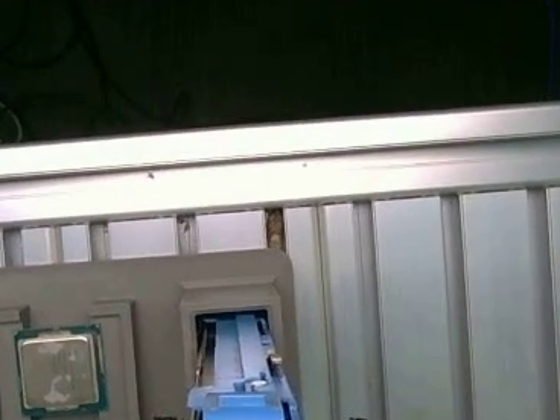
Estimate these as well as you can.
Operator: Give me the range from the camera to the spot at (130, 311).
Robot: Along the camera's viewing axis, the spot at (130, 311) is 10.1 inches out.
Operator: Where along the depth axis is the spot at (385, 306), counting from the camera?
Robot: The depth of the spot at (385, 306) is 11.1 inches.
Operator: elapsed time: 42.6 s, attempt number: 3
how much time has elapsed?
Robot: 42.6 s
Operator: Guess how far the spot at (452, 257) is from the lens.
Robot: Judging by eye, the spot at (452, 257) is 11.1 inches from the camera.
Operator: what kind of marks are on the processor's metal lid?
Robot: pale, uneven smudges
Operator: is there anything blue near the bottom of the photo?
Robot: yes, there's a blue plastic-looking part there.
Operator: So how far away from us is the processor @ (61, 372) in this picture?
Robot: The depth of the processor @ (61, 372) is 9.8 inches.
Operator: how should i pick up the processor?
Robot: hold it by its edges and don't touch the contacts underneath.
